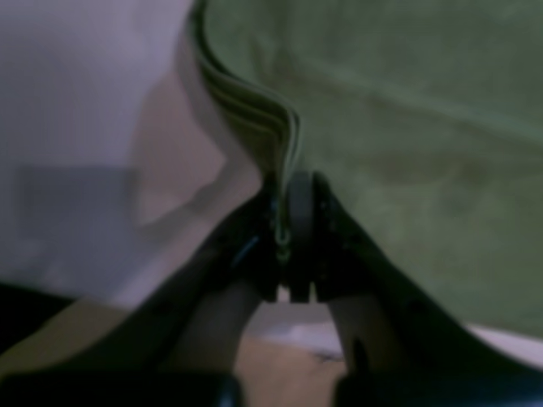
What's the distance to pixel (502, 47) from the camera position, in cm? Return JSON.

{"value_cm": 12.4}

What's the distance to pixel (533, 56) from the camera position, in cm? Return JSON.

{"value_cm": 12.5}

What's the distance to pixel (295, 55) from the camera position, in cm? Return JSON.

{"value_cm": 12.5}

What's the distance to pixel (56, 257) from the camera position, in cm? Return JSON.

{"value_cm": 14.9}

